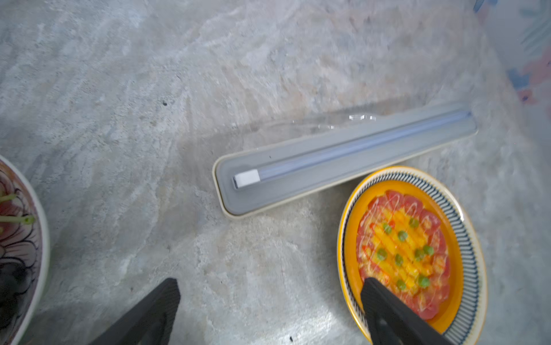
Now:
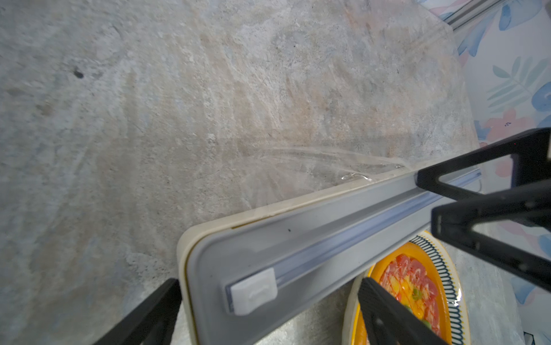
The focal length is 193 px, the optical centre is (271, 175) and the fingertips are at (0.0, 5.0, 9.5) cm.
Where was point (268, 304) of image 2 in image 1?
[263, 190]
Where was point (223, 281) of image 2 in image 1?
[232, 176]
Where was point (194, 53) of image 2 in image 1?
[219, 78]
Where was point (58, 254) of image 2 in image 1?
[166, 190]
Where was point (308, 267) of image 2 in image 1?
[284, 172]
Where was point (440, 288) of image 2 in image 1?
[443, 217]
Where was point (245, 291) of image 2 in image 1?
[241, 176]
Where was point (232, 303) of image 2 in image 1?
[236, 183]
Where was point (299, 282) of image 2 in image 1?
[280, 182]
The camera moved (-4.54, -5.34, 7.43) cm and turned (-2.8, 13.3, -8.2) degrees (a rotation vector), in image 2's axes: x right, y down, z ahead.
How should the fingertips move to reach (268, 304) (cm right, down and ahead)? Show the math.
Match in image 1: (263, 190)
Lens distortion: small
With the camera's turn undone = (263, 190) rotated by (2.8, -13.3, 8.2) degrees = (216, 176)
Parallax in y = 176 − 304 = -128 px
Pixels from centre = 176 − 175 = 1 px
Depth = (focal length × move down − pixels from centre × move ahead) / parallax = (193 × (-5.34) − 1 × 7.43) / (-128) = (-1030.62 − 7.43) / (-128) = -1038.05 / (-128) = 8.1 cm
Right of the camera ≈ -0.1 cm
Down from the camera ≈ 5.1 cm
Offset = (right, down, depth) − fingertips = (-0.1, 5.1, 8.1) − (0.0, 5.0, 9.5) = (-0.1, 0.1, -1.4) cm
Would closing now pinch that exact spot? yes
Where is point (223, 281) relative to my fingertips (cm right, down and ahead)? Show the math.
Match in image 1: (232, 176)
Lens distortion: small
With the camera's turn undone = (232, 176) rotated by (2.8, -13.3, 8.2) degrees = (183, 157)
Parallax in y = 157 − 281 = -124 px
Pixels from centre = 157 − 175 = -18 px
Depth = (focal length × move down − pixels from centre × move ahead) / parallax = (193 × (-5.34) − (-18) × 7.43) / (-124) = (-1030.62 − (-133.74)) / (-124) = -896.88 / (-124) = 7.2 cm
Right of the camera ≈ -1.8 cm
Down from the camera ≈ 3.7 cm
Offset = (right, down, depth) − fingertips = (-1.8, 3.7, 7.2) − (0.0, 5.0, 9.5) = (-1.8, -1.3, -2.3) cm
Would closing now pinch that exact spot? no
